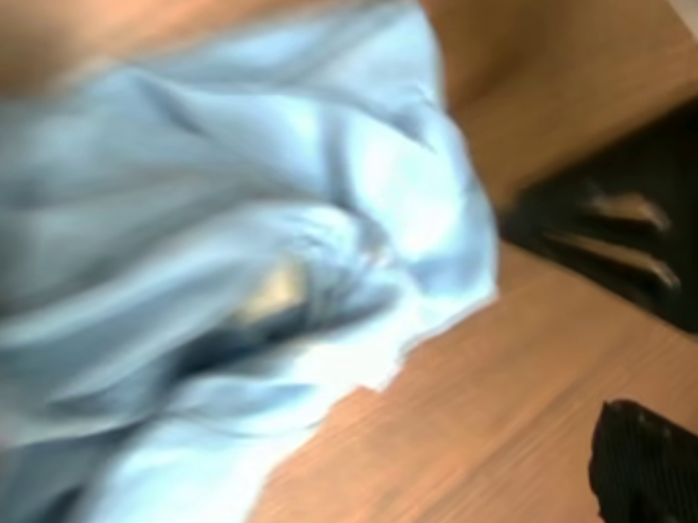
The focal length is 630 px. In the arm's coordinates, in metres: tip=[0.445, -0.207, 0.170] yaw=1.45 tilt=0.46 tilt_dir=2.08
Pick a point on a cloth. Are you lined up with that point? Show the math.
Cloth: pixel (205, 238)
Spot straight below the gripper: (141, 218)
Offset right in the image ≈ 0.023 m
Offset up in the image ≈ -0.008 m
Image right, in the arm's axes = (cos(yaw), sin(yaw)) = (cos(1.45), sin(1.45)) = (0.121, 0.993)
Image up, in the arm's axes = (-sin(yaw), cos(yaw)) = (-0.993, 0.121)
Move = offset right × image right + offset up × image up = 0.023 × (0.121, 0.993) + (-0.008) × (-0.993, 0.121) = (0.011, 0.022) m
Target = tip + move = (0.445, -0.207) + (0.011, 0.022) = (0.456, -0.185) m
Distance to move = √(0.011² + 0.022²) = 0.025 m
Lined up (within 0.02 m)? 0.025 ≥ 0.02, so no
